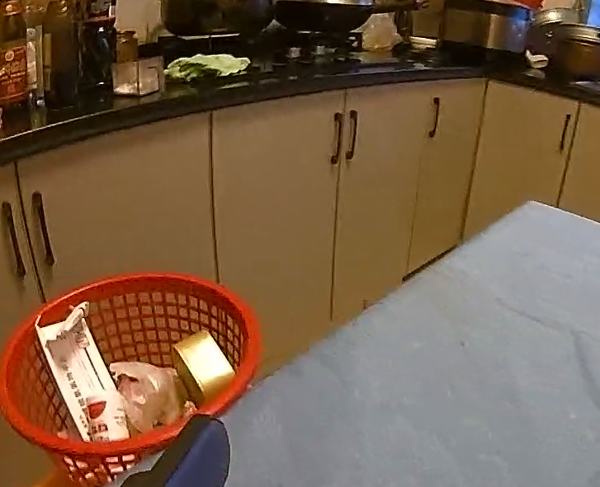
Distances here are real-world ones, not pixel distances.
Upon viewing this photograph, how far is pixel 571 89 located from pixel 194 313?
60.21 inches

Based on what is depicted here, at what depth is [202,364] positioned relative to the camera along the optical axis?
38.0cm

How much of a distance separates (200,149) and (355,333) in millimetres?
680

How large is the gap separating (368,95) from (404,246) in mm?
595

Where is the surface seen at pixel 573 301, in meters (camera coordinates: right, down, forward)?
(0.248, 0.052, 0.413)

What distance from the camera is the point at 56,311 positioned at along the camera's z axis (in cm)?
39.8

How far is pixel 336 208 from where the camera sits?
1327 mm

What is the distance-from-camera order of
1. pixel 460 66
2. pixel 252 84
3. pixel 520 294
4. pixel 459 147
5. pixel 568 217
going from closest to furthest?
pixel 520 294 → pixel 568 217 → pixel 252 84 → pixel 460 66 → pixel 459 147

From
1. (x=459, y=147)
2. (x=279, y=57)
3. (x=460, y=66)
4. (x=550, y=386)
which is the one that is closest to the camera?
(x=550, y=386)

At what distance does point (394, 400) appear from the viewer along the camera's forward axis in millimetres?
311

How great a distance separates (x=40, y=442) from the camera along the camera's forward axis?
0.26 meters

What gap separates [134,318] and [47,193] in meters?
0.44

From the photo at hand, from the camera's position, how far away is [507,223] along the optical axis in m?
0.56

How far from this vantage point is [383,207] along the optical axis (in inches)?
58.69

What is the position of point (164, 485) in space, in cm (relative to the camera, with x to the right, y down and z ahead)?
(-2.8, 4.4, 8.6)

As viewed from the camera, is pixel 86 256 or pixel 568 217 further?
pixel 86 256

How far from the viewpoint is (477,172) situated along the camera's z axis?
5.910ft

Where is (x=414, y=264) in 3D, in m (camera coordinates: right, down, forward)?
(0.407, 0.073, 1.766)

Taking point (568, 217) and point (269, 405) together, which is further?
point (568, 217)

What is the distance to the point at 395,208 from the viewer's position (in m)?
1.54

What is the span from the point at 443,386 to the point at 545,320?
13.3cm

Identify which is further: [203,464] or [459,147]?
[459,147]

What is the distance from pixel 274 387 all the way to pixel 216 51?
41.33 inches
